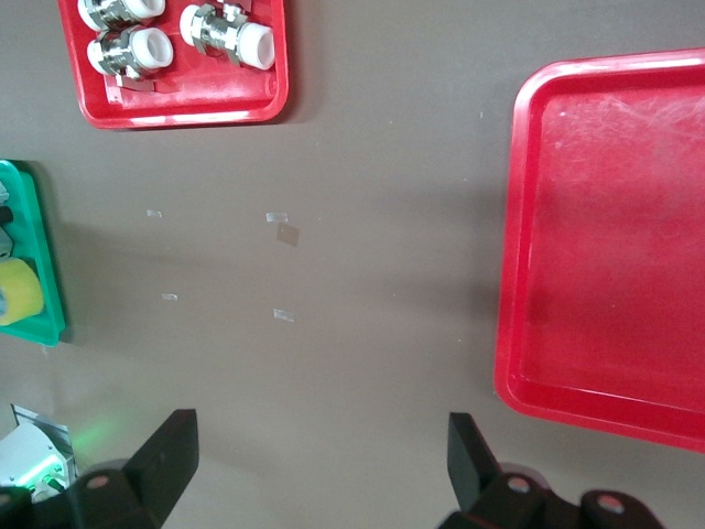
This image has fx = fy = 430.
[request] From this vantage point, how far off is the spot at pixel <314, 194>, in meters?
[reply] 0.497 meters.
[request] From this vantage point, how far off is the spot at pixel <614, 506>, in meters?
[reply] 0.094 meters.
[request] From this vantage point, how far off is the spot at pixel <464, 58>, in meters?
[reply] 0.392 meters.
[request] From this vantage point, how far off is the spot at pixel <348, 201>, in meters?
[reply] 0.482 meters.
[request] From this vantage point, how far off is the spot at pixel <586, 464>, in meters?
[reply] 0.454 meters.
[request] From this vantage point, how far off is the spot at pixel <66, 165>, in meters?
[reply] 0.661 meters.
